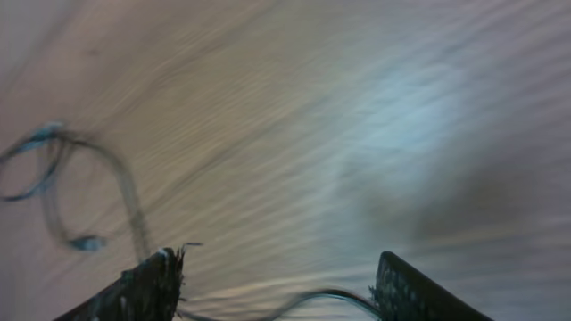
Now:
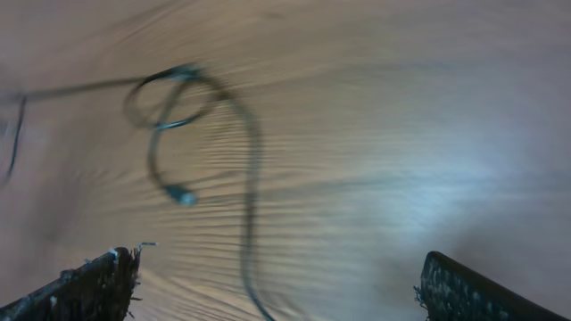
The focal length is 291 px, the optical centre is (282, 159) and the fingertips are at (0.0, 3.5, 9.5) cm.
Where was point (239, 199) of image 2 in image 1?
[129, 223]
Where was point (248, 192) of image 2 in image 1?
[131, 216]
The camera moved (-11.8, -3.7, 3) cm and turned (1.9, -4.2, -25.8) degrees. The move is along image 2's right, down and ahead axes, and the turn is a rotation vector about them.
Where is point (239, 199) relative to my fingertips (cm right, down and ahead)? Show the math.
Match in image 1: (129, 223)
Lens distortion: small
Without the rotation = (129, 223) rotated by (-1.9, 4.2, 25.8) degrees = (140, 164)
Shift in x = 140 - 239 = -99 px
Pixels from centre = 140 - 282 = -142 px
Depth = (focal length · move right - pixels from centre · move ahead) / shift = (291 · (-11.8) - (-142) · 3) / (-99) = (-3433.8 - (-426)) / (-99) = -3007.8 / (-99) = 30.4 cm
Right of the camera = (x - centre x) · depth / focal length = (239 - 282) · 30.4 / 291 = -4.5 cm
Down from the camera = (y - centre y) · depth / focal length = (199 - 159) · 30.4 / 291 = 4.2 cm
From the fingertips = (right, down, depth) - fingertips = (-4.5, 4.2, 30.4) - (0.0, 3.5, 9.5) = (-4.5, 0.7, 20.9) cm
Would closing now pinch that exact spot? no
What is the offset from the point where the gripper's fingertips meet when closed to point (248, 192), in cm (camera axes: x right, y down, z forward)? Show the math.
Match in image 1: (131, 216)
Lens distortion: small
Without the rotation = (131, 216) rotated by (-1.9, 4.2, 25.8) degrees = (145, 159)
Shift in x = 145 - 248 = -103 px
Pixels from centre = 145 - 282 = -137 px
Depth = (focal length · move right - pixels from centre · move ahead) / shift = (291 · (-11.8) - (-137) · 3) / (-103) = (-3433.8 - (-411)) / (-103) = -3022.8 / (-103) = 29.3 cm
Right of the camera = (x - centre x) · depth / focal length = (248 - 282) · 29.3 / 291 = -3.4 cm
Down from the camera = (y - centre y) · depth / focal length = (192 - 159) · 29.3 / 291 = 3.3 cm
From the fingertips = (right, down, depth) - fingertips = (-3.4, 3.3, 29.3) - (0.0, 3.5, 9.5) = (-3.4, -0.2, 19.8) cm
Would closing now pinch that exact spot? no
